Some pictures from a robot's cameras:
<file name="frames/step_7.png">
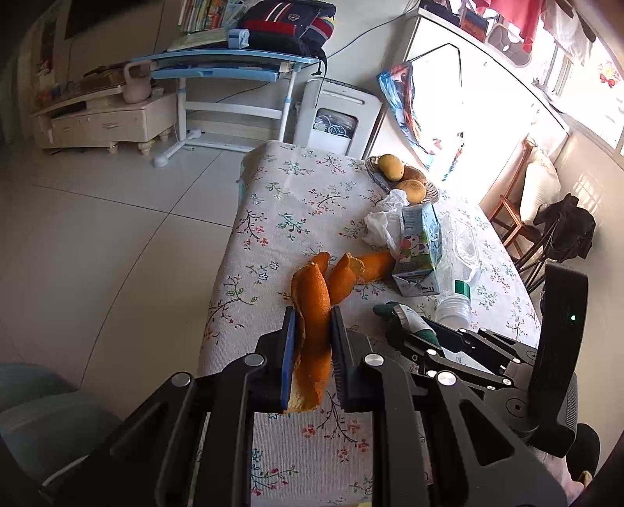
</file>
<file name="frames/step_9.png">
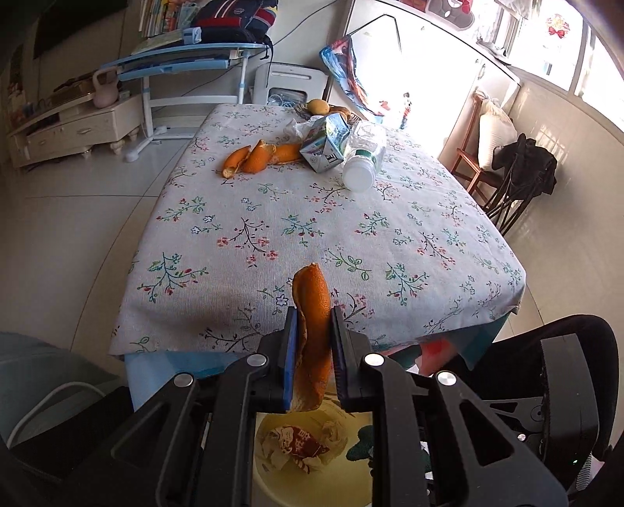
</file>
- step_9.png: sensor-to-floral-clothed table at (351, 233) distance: 23.5 centimetres.
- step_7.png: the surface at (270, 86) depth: 102.6 centimetres.
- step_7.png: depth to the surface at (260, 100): 107.6 centimetres.
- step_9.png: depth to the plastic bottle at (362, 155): 27.0 centimetres.
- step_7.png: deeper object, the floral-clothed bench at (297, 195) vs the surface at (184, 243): The surface at (184, 243).
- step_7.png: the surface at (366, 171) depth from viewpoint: 40.6 centimetres.
